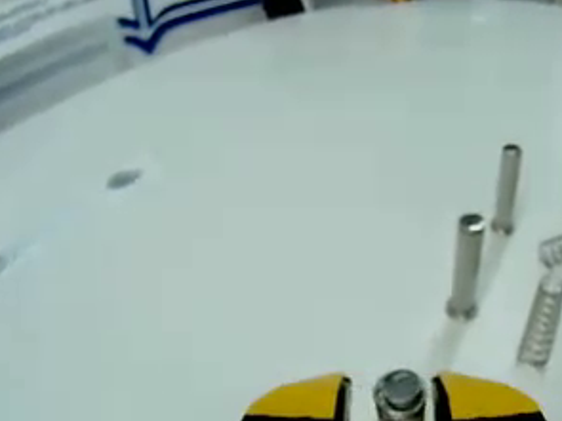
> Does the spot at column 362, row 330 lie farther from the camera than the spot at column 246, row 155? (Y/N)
N
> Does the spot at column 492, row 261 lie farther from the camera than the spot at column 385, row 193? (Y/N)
N
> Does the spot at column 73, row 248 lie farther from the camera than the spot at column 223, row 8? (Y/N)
N
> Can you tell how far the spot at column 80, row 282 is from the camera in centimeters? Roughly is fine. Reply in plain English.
The camera is 26 cm from the spot at column 80, row 282.
